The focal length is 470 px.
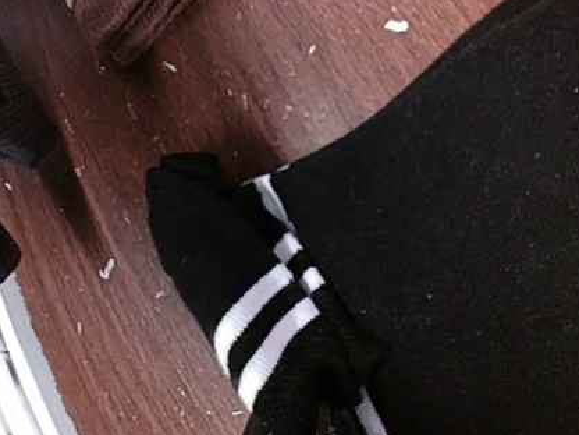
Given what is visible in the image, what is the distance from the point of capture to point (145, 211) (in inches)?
4.82

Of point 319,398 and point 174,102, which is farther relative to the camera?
point 174,102

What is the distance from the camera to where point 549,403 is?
6.9 centimetres

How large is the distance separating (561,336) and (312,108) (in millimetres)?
67

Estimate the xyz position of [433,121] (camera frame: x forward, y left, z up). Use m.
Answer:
(0.078, -0.025, 0.016)

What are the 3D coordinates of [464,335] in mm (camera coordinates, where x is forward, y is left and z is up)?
(77, -30, -21)

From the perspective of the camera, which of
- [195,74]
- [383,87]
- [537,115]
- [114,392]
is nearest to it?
[537,115]

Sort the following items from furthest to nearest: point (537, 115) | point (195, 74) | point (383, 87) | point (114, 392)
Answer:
point (114, 392) > point (195, 74) > point (383, 87) > point (537, 115)

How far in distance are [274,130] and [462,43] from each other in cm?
4.6

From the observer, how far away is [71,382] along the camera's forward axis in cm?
14.4

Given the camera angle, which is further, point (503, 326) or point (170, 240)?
point (170, 240)

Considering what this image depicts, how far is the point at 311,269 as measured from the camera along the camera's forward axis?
3.66 inches

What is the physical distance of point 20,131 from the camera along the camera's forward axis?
0.092 m

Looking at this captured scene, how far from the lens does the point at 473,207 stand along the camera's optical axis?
7.5cm

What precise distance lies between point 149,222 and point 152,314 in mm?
31

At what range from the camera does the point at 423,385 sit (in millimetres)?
81

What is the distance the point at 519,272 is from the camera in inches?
2.80

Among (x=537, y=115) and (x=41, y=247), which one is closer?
(x=537, y=115)

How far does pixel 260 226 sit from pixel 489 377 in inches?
2.09

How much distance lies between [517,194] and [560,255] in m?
0.012

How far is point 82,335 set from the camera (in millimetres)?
139

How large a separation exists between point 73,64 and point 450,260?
0.415 feet

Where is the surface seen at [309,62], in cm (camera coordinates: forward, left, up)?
(9.9, -0.4, 3.4)
